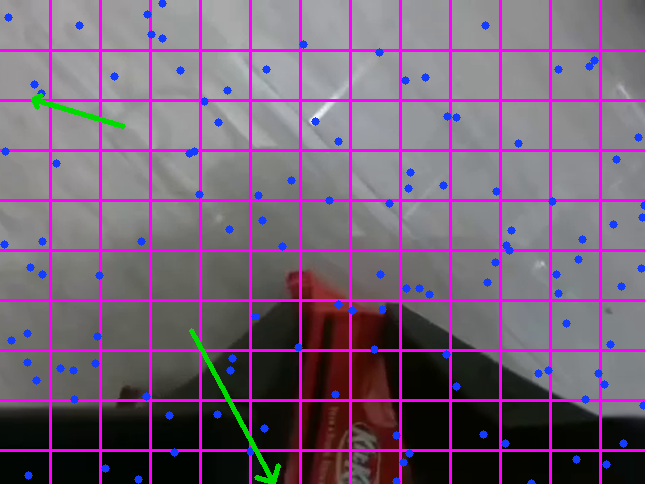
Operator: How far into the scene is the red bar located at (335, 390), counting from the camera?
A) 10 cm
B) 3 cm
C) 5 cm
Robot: A) 10 cm
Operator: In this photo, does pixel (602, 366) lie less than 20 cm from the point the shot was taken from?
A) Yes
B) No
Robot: A) Yes
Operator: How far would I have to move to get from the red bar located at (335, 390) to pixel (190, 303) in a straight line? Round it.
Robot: 4 cm.
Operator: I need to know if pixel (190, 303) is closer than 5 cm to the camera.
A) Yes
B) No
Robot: B) No
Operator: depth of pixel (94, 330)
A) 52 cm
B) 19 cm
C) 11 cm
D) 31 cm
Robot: C) 11 cm
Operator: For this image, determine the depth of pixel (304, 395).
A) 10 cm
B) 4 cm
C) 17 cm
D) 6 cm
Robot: A) 10 cm
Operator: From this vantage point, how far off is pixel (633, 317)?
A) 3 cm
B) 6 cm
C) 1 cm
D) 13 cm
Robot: D) 13 cm
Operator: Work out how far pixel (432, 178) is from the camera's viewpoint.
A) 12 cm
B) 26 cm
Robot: A) 12 cm
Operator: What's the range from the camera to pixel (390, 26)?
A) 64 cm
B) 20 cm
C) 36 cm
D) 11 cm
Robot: D) 11 cm
